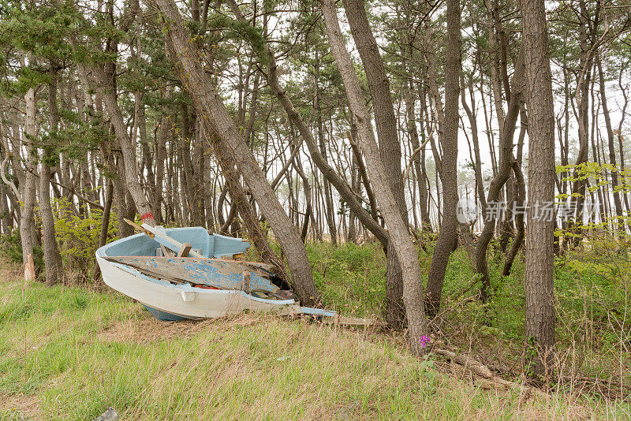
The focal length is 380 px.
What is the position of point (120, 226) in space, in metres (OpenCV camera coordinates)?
(-4.25, 0.35, 8.22)

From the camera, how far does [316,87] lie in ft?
38.8

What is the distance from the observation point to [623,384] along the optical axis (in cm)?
347

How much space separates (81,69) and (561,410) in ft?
30.4

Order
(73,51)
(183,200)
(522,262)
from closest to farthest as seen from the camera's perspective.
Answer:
(73,51) → (522,262) → (183,200)

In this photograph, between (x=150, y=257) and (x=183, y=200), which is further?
(x=183, y=200)

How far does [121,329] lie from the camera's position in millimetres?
4859

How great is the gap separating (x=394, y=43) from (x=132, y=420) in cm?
1220

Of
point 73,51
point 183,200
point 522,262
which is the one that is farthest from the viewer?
point 183,200

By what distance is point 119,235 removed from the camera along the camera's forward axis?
852 cm

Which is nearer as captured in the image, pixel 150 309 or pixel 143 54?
pixel 150 309

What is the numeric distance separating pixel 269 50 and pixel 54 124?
4.59 m

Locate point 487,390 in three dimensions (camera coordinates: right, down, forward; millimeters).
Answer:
(1614, 1696, 3551)

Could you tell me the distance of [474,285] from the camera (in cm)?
621

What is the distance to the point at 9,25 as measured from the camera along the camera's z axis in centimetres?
563

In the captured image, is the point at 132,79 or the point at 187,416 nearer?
the point at 187,416

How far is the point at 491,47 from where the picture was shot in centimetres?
874

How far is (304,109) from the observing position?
16.2 meters

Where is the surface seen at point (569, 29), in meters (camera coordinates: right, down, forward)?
(8.47, -6.03, 12.57)

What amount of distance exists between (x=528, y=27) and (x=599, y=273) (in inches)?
171

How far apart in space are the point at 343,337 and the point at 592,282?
14.1 ft

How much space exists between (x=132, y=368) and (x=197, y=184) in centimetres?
686

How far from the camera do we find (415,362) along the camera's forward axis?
12.7 feet
